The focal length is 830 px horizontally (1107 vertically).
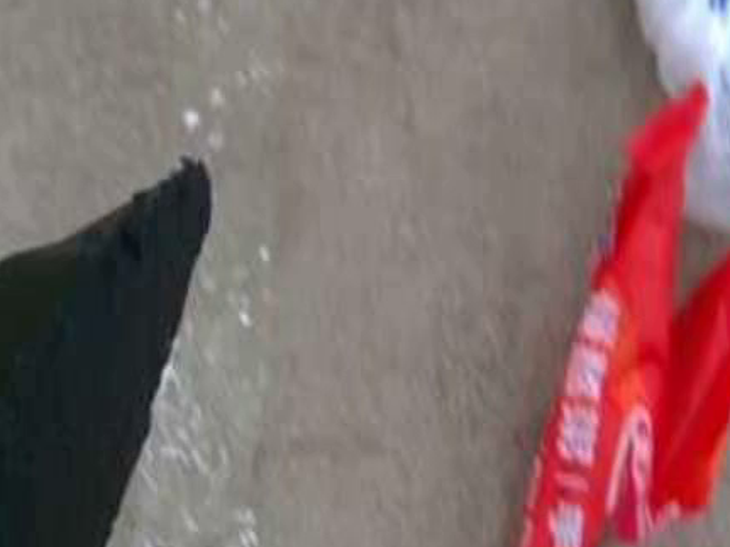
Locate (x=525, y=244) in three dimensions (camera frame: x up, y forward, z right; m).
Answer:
(0.009, 0.323, 0.065)

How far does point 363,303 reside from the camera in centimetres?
31.7

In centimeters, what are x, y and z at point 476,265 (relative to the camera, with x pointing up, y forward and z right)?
(0.3, 32.2, 4.5)

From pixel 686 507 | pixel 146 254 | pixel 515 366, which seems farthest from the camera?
pixel 515 366

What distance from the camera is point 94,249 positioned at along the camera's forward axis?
10.0 centimetres

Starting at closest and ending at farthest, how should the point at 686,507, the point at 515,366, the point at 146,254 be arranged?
the point at 146,254 < the point at 686,507 < the point at 515,366

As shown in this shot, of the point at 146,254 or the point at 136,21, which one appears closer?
the point at 146,254

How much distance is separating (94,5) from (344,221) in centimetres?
11.2

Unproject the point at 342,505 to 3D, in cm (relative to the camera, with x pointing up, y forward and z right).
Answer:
(-6.2, 30.6, -0.6)

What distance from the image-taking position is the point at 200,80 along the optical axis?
320 mm

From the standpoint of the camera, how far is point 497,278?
322 millimetres

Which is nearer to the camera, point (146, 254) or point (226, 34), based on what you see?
point (146, 254)

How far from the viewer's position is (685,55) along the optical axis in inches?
11.46

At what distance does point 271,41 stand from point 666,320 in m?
0.169

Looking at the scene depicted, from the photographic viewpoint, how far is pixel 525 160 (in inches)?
12.61

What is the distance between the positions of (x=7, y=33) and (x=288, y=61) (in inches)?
4.01

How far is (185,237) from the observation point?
0.121 m

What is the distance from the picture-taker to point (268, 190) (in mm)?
318

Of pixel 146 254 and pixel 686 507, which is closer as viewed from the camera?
pixel 146 254

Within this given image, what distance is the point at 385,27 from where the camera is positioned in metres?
0.326

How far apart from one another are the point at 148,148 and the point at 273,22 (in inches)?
2.32

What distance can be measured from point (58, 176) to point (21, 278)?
226mm

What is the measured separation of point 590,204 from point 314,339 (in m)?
0.115
